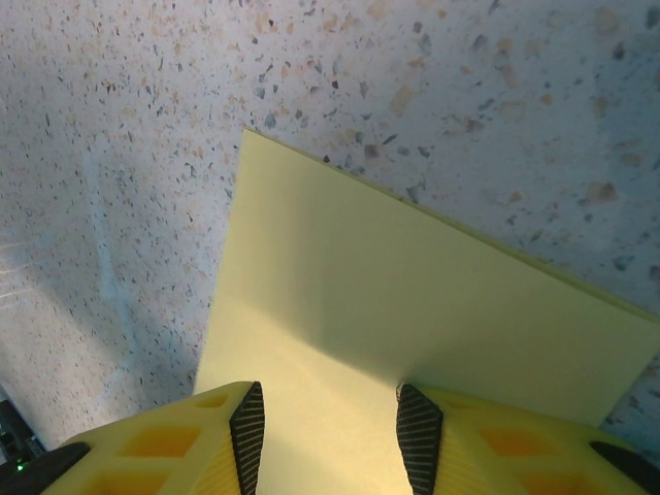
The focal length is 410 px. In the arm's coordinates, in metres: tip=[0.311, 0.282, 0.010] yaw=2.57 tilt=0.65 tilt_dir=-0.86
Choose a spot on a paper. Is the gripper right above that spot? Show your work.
Paper: at (352, 294)
Going straight down, the gripper lands at: (356, 384)
Gap right in the picture ≈ -0.002 m
Gap up in the picture ≈ 0.023 m
Picture right, in the arm's axes = (cos(yaw), sin(yaw)) = (cos(2.57), sin(2.57)) = (-0.841, 0.541)
Picture up, in the arm's axes = (-sin(yaw), cos(yaw)) = (-0.541, -0.841)
Move = gap right × picture right + gap up × picture up = -0.002 × (-0.841, 0.541) + 0.023 × (-0.541, -0.841) = (-0.011, -0.020) m
Target = tip + move = (0.311, 0.282) + (-0.011, -0.020) = (0.300, 0.262) m
Length of the move = √((-0.011)² + (-0.020)²) = 0.023 m
Lined up (within 0.02 m)? 0.023 ≥ 0.02, so no
